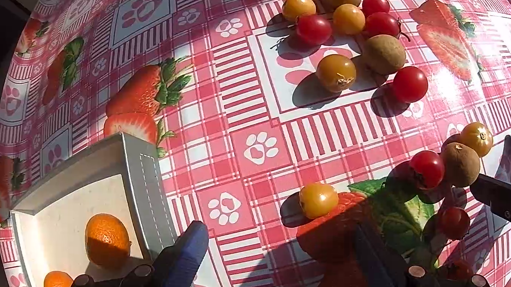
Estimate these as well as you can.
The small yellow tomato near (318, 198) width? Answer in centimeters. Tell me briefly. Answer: Best guess: 2.0 cm.
